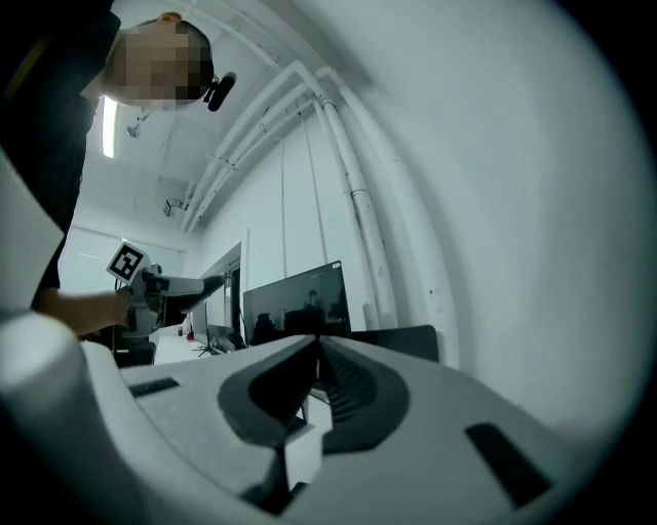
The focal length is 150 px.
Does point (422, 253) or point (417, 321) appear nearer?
point (422, 253)

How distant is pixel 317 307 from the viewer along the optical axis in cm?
44.0

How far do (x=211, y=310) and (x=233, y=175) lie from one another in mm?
1945

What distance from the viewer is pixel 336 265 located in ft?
1.392

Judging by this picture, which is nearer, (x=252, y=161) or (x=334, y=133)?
(x=334, y=133)

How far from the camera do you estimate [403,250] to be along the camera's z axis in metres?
0.561

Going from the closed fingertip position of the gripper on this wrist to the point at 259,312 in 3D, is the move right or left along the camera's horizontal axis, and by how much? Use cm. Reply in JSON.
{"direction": "left", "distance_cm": 28.6}

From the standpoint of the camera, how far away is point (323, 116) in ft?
2.859

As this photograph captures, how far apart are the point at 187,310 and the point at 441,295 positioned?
0.593 m

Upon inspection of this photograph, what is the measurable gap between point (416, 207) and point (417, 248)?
142 millimetres

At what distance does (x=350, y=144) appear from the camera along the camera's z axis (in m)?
0.750

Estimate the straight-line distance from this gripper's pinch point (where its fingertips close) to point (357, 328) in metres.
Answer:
0.456

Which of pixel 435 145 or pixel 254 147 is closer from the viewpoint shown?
pixel 435 145

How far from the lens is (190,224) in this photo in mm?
2273

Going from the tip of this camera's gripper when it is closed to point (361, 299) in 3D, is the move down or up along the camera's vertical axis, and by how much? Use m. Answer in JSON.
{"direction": "down", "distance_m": 0.080}

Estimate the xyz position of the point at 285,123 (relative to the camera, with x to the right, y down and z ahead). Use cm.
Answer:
(-38.5, -132.4, 118.3)

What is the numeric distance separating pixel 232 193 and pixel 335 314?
2.225m

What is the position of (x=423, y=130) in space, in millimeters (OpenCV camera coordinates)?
(474, -632, 546)

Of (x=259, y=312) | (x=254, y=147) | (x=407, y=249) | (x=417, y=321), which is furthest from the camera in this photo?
(x=254, y=147)

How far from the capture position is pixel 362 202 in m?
0.610

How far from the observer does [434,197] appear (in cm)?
50.6

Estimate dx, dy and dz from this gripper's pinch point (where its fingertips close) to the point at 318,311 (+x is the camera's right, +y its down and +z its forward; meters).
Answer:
(-0.014, 0.094, 0.329)

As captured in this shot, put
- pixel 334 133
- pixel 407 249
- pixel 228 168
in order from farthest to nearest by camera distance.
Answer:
pixel 228 168, pixel 334 133, pixel 407 249

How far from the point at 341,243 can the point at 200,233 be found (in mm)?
3185

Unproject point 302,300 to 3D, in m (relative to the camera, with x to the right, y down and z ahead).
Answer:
(-0.075, 0.129, 0.481)

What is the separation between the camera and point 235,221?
155.5cm

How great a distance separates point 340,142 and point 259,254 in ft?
3.080
